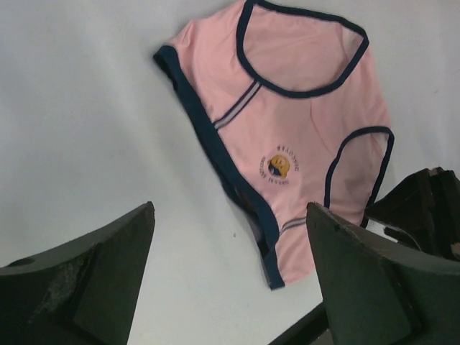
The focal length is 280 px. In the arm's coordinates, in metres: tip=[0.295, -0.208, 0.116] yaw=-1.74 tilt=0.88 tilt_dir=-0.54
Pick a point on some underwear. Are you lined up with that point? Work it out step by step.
Underwear: pixel (277, 88)
Spot straight below the gripper: (181, 186)
Gap right in the picture ~ 0.096 m
Gap up in the picture ~ 0.092 m
Picture right, in the arm's axes = (cos(yaw), sin(yaw)) = (cos(-1.74), sin(-1.74)) = (-0.168, -0.986)
Picture up, in the arm's axes = (-sin(yaw), cos(yaw)) = (0.986, -0.168)
Move = gap right * picture right + gap up * picture up = 0.096 * (-0.168, -0.986) + 0.092 * (0.986, -0.168) = (0.075, -0.110) m
Target = tip + move = (0.295, -0.208) + (0.075, -0.110) = (0.370, -0.318) m
Distance to move = sqrt(0.075**2 + (-0.110)**2) = 0.133 m
Lined up (within 0.02 m)? 0.133 >= 0.02, so no
